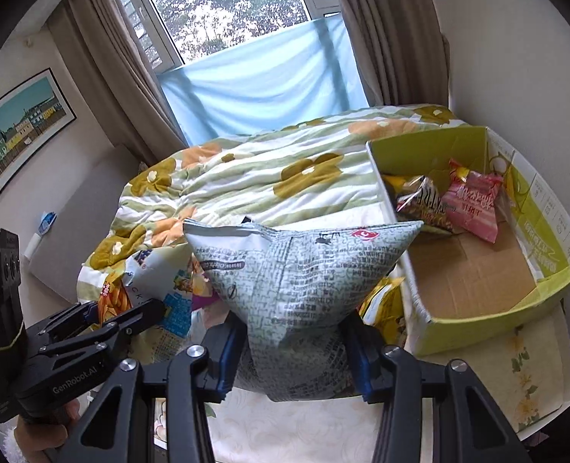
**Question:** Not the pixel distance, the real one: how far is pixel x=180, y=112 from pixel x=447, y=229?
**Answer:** 1.572 meters

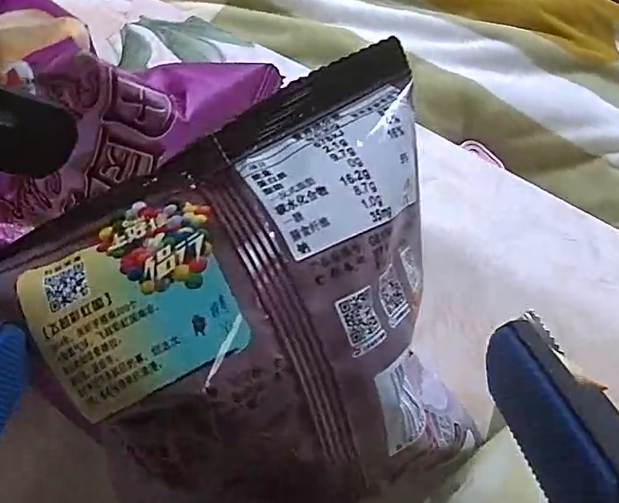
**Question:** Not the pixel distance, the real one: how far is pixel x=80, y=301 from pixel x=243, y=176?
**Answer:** 0.042 meters

